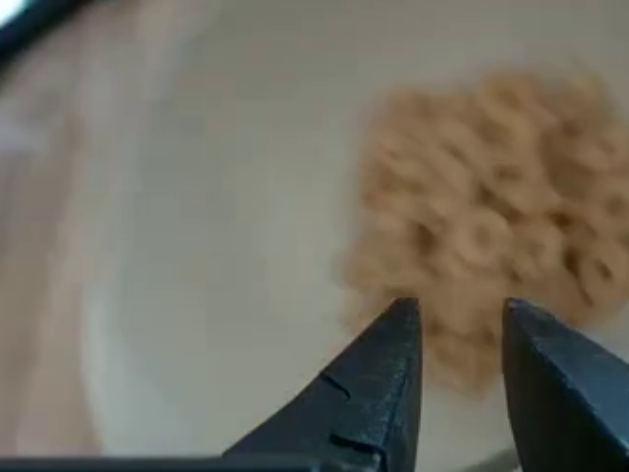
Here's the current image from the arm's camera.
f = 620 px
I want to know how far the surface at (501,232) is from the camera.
about 6.0 inches

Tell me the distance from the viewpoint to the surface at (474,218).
about 6.2 inches

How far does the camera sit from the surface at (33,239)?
about 15.3 inches

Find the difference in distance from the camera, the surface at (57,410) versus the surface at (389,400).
about 8.4 inches

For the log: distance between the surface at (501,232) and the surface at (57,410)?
about 8.4 inches

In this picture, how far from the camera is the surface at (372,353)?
about 3.2 inches

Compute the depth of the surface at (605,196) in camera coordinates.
about 5.5 inches

